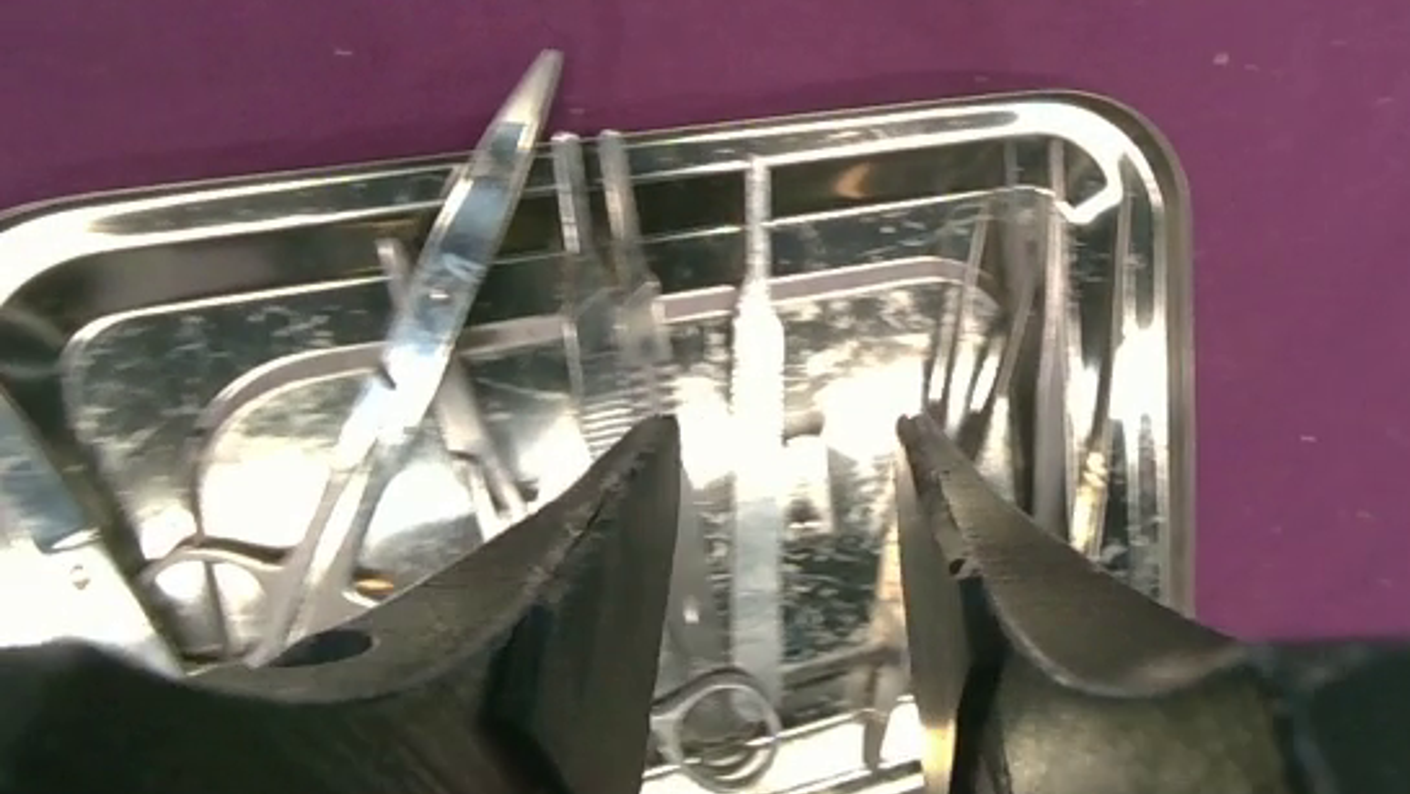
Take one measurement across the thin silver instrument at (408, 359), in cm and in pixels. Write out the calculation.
Actual span: about 1.2 cm
Opposite edges: (385, 349), (444, 376)
Apparent span = sqrt((444 - 385)^2 + (376 - 349)^2) = 65 px
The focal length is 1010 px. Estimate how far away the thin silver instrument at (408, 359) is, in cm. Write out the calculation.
Depth = focal length * actual span / apparent span = 1010 * 1.2 / 65 = 18.6 cm
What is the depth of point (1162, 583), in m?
0.253
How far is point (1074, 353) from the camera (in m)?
0.234
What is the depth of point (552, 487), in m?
0.204
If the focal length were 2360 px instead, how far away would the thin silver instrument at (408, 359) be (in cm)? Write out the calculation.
Depth = focal length * actual span / apparent span = 2360 * 1.2 / 65 = 43.6 cm
